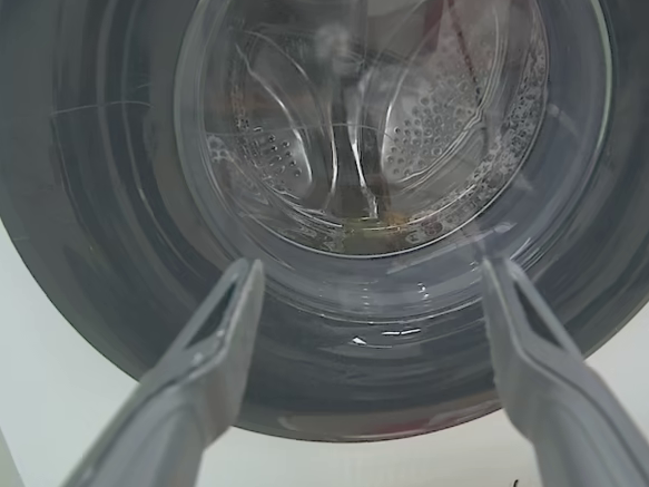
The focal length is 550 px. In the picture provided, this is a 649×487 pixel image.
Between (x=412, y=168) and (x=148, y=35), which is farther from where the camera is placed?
(x=412, y=168)

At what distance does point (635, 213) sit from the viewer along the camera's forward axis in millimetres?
401

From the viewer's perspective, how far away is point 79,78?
0.301 meters

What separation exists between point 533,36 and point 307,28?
16.1 centimetres

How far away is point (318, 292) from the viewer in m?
0.422

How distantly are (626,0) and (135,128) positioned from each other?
0.317 meters

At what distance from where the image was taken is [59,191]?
327 millimetres

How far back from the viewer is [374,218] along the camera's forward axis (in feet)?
1.439

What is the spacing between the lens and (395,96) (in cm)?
39.8

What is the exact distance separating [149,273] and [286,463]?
21.7 cm

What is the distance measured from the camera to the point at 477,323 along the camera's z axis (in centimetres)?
42.9

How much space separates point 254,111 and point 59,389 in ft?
0.812

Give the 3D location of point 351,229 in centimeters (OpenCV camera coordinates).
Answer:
(2.2, -1.1, 43.7)

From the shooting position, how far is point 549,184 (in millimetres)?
428

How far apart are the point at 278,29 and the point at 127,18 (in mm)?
95

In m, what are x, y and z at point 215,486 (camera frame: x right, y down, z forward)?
(-0.094, 0.211, 0.473)

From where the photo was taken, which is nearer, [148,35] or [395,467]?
[148,35]

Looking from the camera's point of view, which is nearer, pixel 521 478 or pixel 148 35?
pixel 148 35

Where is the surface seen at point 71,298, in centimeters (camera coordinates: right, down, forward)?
(-16.2, 3.5, 36.0)

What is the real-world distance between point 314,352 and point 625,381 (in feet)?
1.013

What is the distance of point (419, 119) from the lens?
409 mm
